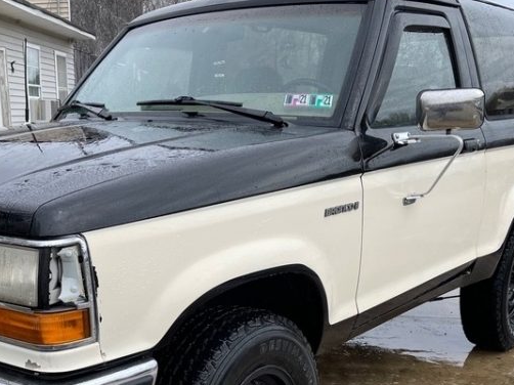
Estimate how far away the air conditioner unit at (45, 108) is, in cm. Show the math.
Edges: (29, 107), (60, 107)
Physical span ≈ 17.1 cm
Span in pixels = 60 − 29 = 31 px
Focal length ≈ 680 px
Distance from the camera = focal length × physical span ÷ span in pixels = 680 × 17.1 ÷ 31 = 375.1 cm
